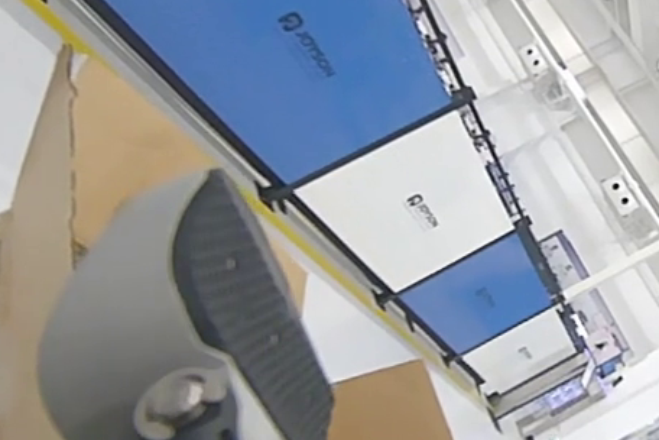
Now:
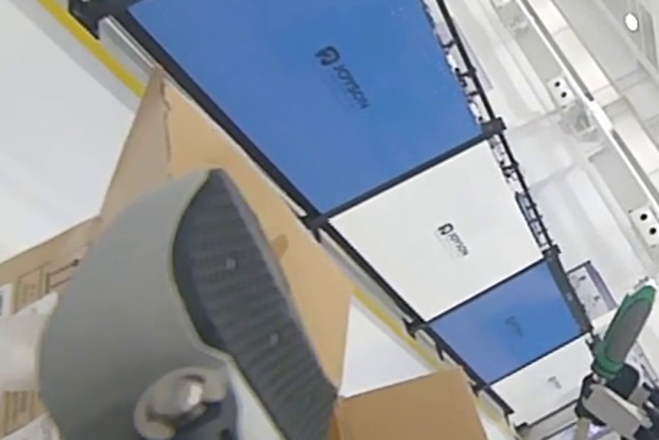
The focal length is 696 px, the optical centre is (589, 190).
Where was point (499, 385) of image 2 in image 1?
[470, 356]
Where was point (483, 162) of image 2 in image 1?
[453, 132]
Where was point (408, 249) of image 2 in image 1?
[376, 221]
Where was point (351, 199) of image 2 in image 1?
[317, 169]
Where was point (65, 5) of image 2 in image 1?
out of view
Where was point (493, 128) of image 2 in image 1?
[463, 97]
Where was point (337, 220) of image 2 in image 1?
[303, 191]
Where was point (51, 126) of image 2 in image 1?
out of view
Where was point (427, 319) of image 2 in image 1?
[396, 290]
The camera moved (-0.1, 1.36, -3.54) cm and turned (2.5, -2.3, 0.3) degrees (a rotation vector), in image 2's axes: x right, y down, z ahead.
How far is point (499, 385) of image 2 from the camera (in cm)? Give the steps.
Same point in image 1: (470, 356)
Lens distortion: small
Without the rotation = (470, 356) rotated by (-2.5, 2.3, -0.3) degrees = (498, 388)
Disparity in y = 388 - 385 = 3 px, too small to triangulate
Depth ~ 591.1 cm
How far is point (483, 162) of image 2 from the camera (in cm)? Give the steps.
Same point in image 1: (453, 132)
Lens distortion: small
Without the rotation = (453, 132) rotated by (-2.5, 2.3, -0.3) degrees = (482, 163)
Disparity in x = 482 - 483 = -1 px, too small to triangulate
Depth ~ 384.4 cm
